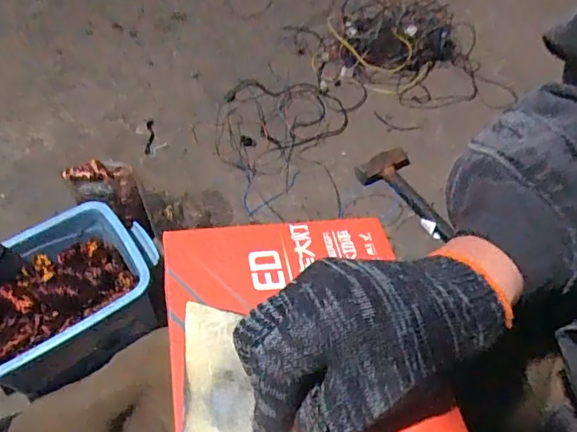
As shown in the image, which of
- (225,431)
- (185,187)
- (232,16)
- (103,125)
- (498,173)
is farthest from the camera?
(232,16)

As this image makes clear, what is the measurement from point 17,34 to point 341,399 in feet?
3.976

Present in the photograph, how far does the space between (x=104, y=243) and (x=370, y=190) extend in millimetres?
469

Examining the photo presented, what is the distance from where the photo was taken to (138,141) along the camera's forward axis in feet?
3.205

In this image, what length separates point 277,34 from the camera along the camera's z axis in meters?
1.144

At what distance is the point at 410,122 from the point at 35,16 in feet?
2.861

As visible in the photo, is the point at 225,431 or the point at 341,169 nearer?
the point at 225,431

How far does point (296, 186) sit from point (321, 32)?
398mm

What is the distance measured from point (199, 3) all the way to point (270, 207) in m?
0.529

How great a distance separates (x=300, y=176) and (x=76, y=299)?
44.6 cm

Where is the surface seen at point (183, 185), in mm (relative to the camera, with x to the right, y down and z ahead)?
(-191, -55, 895)

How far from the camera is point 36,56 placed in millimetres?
1105

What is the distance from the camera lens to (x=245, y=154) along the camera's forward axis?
932 millimetres

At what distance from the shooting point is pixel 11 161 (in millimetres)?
931

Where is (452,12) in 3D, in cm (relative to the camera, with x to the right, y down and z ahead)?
(36.6, -45.5, 114.3)

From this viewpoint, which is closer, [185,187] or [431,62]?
[185,187]

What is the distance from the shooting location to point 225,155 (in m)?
0.939

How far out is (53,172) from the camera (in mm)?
929

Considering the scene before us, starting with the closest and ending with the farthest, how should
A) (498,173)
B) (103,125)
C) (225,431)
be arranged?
1. (225,431)
2. (498,173)
3. (103,125)

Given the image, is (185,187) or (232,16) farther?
(232,16)

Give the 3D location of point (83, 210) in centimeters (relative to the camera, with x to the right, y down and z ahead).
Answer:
(-30.0, -0.8, 71.1)

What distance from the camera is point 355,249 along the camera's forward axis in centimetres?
33.2

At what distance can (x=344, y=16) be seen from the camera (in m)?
1.071
